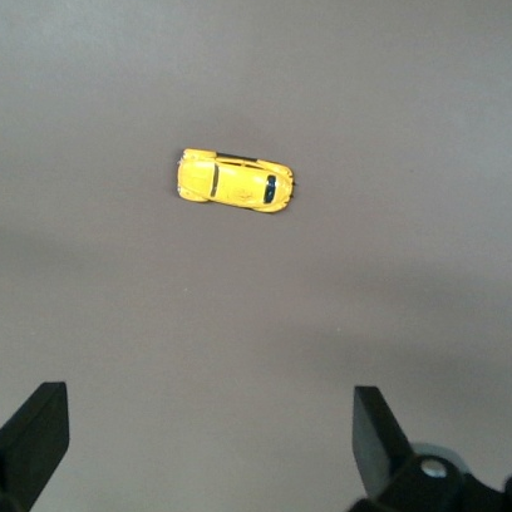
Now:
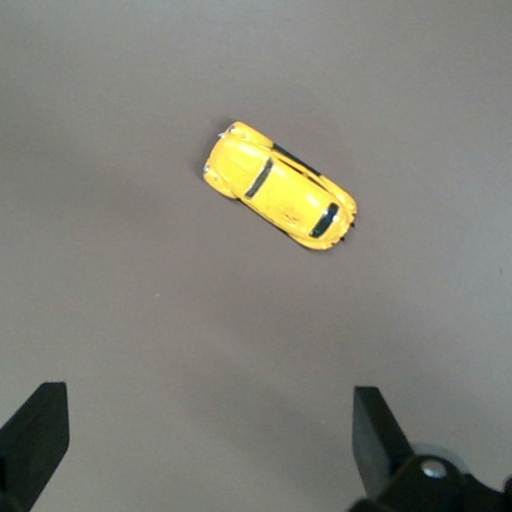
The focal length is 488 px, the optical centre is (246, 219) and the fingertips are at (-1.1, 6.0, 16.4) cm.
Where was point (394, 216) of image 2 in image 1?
[320, 165]
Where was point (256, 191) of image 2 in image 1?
[216, 189]
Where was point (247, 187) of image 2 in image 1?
[209, 189]
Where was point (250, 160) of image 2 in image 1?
[204, 171]
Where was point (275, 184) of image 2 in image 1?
[225, 179]
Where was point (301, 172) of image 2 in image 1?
[240, 164]
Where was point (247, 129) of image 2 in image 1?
[194, 152]
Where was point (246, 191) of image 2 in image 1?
[210, 192]
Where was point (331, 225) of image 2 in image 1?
[276, 190]
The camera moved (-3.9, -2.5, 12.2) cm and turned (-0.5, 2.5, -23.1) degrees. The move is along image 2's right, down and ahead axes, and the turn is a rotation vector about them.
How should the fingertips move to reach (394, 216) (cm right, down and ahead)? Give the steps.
Match in image 1: (320, 165)
Lens distortion: small
Without the rotation = (320, 165) rotated by (0.5, -2.5, 23.1) degrees = (315, 190)
Parallax in x = 315 - 394 = -79 px
Pixels from centre = 315 - 246 = 69 px
Depth = (focal length * move right - pixels from centre * move ahead) / parallax = (488 * (-3.9) - 69 * 12.2) / (-79) = (-1903.2 - 841.8) / (-79) = -2745 / (-79) = 34.7 cm
Right of the camera = (x - centre x) * depth / focal length = (394 - 246) * 34.7 / 488 = 10.5 cm
Down from the camera = (y - centre y) * depth / focal length = (216 - 219) * 34.7 / 488 = -0.2 cm
From the fingertips = (right, down, depth) - fingertips = (10.5, -0.2, 34.7) - (-1.1, 6.0, 16.4) = (11.6, -6.2, 18.3) cm
If I closed now, would that point be between the fingertips? no
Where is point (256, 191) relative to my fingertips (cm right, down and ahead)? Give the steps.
Match in image 1: (216, 189)
Lens distortion: small
Without the rotation = (216, 189) rotated by (0.5, -2.5, 23.1) degrees = (210, 171)
Parallax in x = 210 - 256 = -46 px
Pixels from centre = 210 - 246 = -36 px
Depth = (focal length * move right - pixels from centre * move ahead) / parallax = (488 * (-3.9) - (-36) * 12.2) / (-46) = (-1903.2 - (-439.2)) / (-46) = -1464 / (-46) = 31.8 cm
Right of the camera = (x - centre x) * depth / focal length = (256 - 246) * 31.8 / 488 = 0.7 cm
Down from the camera = (y - centre y) * depth / focal length = (191 - 219) * 31.8 / 488 = -1.8 cm
From the fingertips = (right, down, depth) - fingertips = (0.7, -1.8, 31.8) - (-1.1, 6.0, 16.4) = (1.8, -7.8, 15.4) cm
If I closed now, would that point be between the fingertips? no
